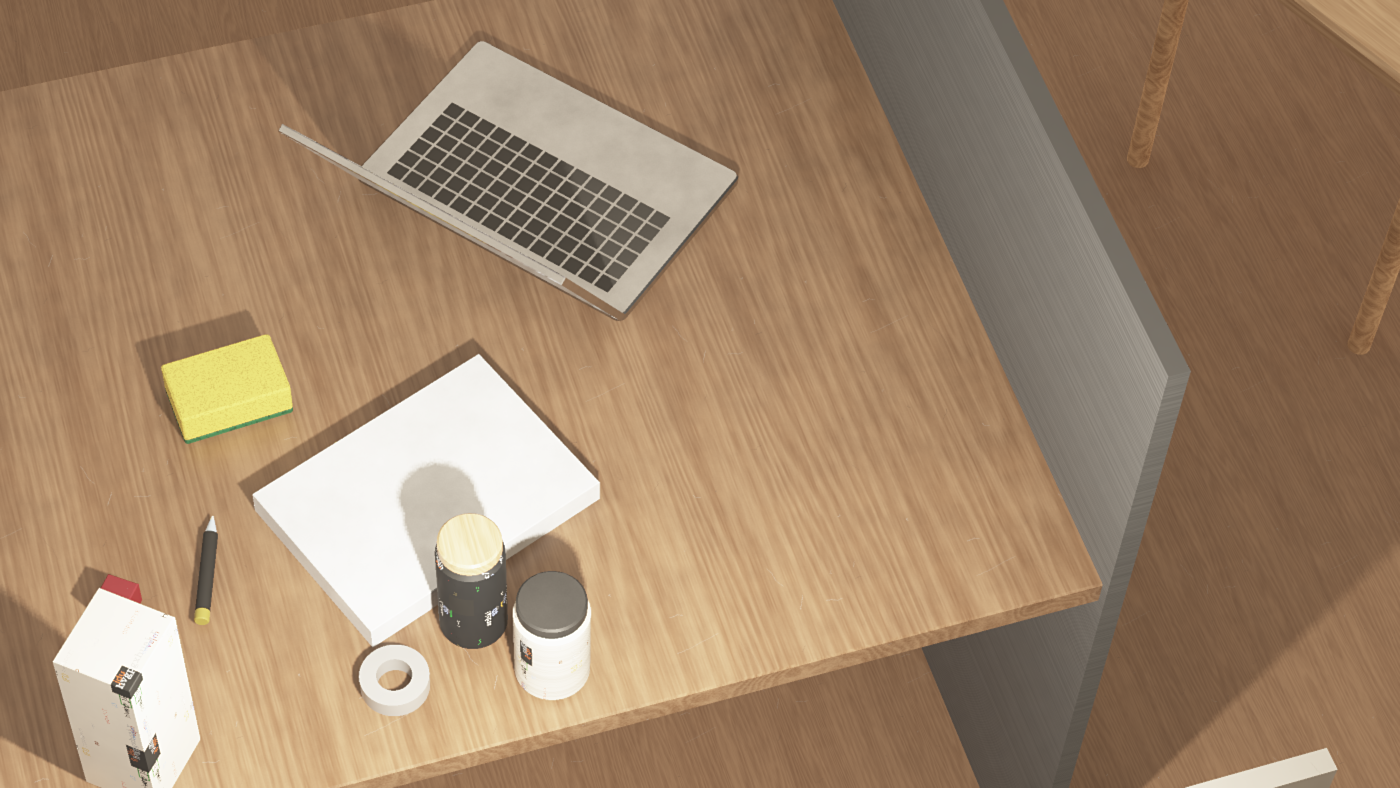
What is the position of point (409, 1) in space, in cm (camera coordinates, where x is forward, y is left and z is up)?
(393.3, 38.3, 51.7)

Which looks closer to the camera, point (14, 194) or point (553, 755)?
point (14, 194)

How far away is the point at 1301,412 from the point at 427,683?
1397 mm

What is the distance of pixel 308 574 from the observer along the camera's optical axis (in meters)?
2.700

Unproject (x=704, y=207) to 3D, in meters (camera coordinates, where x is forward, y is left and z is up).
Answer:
(2.945, -0.004, 0.184)

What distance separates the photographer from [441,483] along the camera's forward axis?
8.948 feet

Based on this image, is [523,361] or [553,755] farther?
[553,755]

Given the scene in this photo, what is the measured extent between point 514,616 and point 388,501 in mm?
214

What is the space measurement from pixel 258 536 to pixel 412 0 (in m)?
1.375

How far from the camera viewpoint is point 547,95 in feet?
9.913

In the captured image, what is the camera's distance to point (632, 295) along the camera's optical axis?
2.880m

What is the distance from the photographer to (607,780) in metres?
3.282

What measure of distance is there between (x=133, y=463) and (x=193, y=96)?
17.60 inches

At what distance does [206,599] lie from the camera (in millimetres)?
2666

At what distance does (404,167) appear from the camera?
9.710 ft

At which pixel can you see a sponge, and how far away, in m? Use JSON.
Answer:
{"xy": [227, 388], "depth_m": 2.766}

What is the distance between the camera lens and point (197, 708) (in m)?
2.617

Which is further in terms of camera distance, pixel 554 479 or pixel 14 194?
pixel 14 194
